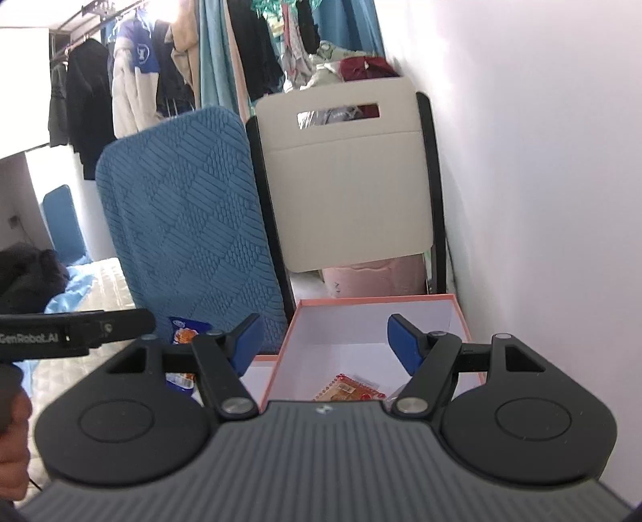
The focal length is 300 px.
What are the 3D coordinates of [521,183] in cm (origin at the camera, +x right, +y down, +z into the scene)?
(39.7, -13.4, 50.1)

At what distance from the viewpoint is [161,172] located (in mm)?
470

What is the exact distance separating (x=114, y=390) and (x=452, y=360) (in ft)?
0.292

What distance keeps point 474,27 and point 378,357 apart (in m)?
0.757

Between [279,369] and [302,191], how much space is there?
0.306 metres

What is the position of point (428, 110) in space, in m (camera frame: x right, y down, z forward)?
(0.182, -0.248, 0.468)

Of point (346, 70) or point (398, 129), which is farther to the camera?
point (346, 70)

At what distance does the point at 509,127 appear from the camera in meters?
0.486

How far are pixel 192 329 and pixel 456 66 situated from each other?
3.067 ft

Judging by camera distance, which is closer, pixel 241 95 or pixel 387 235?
pixel 387 235

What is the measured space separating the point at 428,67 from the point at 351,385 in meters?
0.973

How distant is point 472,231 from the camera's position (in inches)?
31.63

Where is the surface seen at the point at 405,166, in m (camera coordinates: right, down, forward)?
(0.142, -0.148, 0.506)

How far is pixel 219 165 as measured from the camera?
0.460 metres

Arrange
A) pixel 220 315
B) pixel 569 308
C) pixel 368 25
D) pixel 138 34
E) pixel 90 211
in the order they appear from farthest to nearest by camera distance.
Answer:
pixel 90 211
pixel 368 25
pixel 138 34
pixel 220 315
pixel 569 308

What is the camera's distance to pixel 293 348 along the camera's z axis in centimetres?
50.8

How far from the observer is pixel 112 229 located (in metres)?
0.507

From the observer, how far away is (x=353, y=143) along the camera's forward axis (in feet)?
1.625

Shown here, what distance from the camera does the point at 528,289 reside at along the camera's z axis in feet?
1.727

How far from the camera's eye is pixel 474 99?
600 millimetres

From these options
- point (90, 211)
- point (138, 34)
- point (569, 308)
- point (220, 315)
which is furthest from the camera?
point (90, 211)

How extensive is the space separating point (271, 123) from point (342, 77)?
0.937m

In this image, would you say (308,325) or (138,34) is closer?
(308,325)
